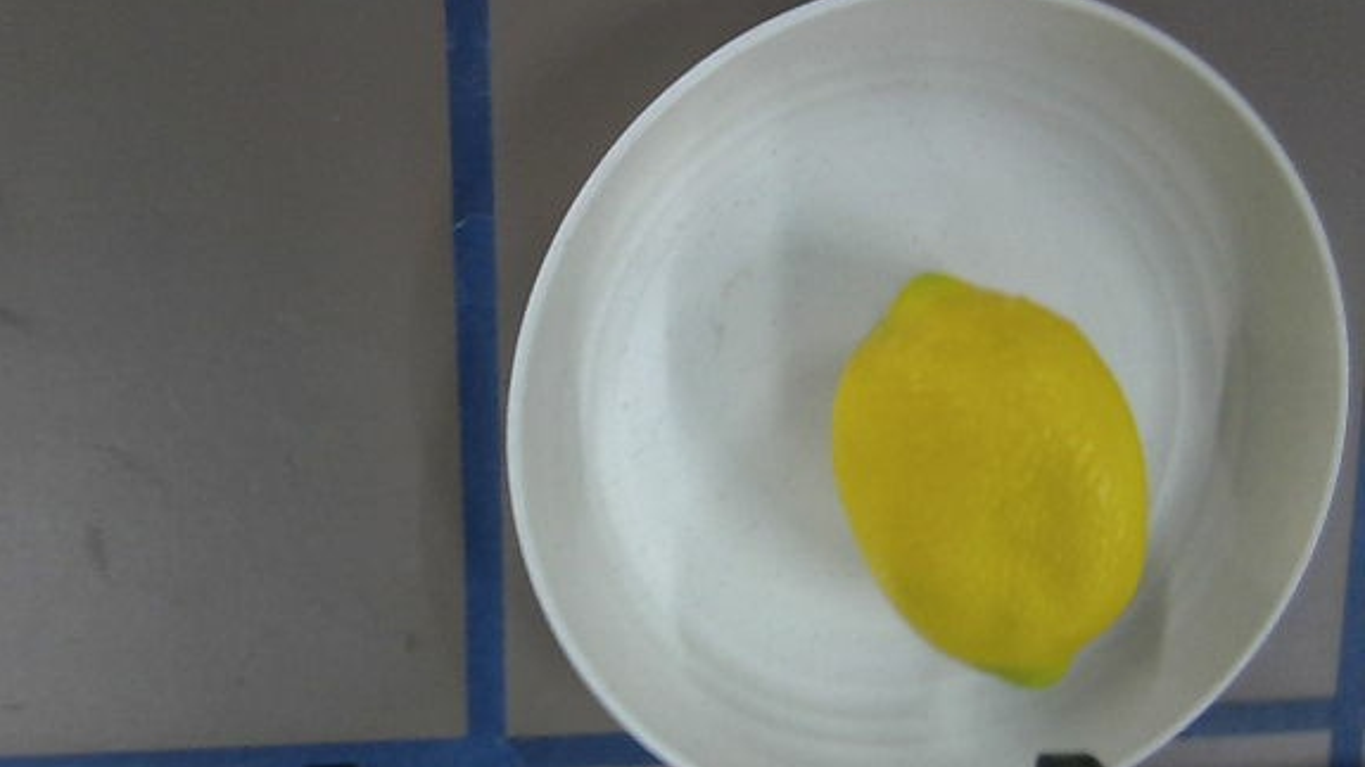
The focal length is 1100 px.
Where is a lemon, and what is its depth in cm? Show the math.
Position in the image: (988, 480)
Edge pixels: (861, 345), (1123, 607)
Size in pixels = √((1123 − 861)² + (607 − 345)²) = 371 px
Real size ≈ 7.4 cm
Distance = focal length × real size ÷ size in pixels = 1100 × 7.4 ÷ 371 = 21.9 cm
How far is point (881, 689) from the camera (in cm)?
28.2
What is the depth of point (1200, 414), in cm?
27.7
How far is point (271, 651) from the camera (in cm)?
27.6
